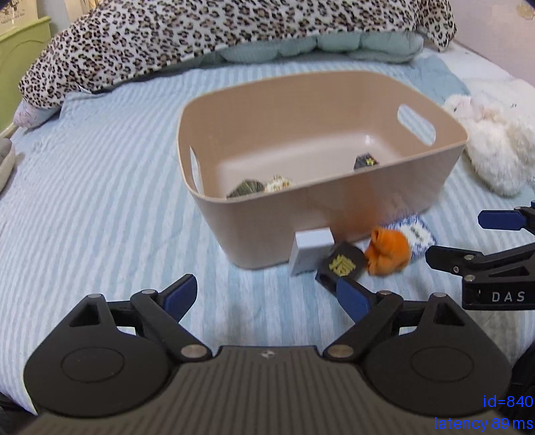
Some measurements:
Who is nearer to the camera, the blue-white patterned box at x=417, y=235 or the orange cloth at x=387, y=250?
The orange cloth.
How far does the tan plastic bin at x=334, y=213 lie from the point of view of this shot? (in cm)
20 cm.
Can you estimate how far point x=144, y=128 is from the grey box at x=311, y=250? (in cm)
43 cm.
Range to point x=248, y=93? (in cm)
30 cm.
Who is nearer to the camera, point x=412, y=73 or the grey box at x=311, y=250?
The grey box at x=311, y=250.
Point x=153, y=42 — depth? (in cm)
53 cm.
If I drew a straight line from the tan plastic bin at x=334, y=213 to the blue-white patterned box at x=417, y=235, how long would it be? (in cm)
12 cm.
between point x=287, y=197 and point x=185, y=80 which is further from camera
Point x=185, y=80.
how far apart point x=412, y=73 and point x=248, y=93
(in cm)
63 cm.
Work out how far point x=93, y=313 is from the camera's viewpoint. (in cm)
8 cm.
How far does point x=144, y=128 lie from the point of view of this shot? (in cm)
44 cm.
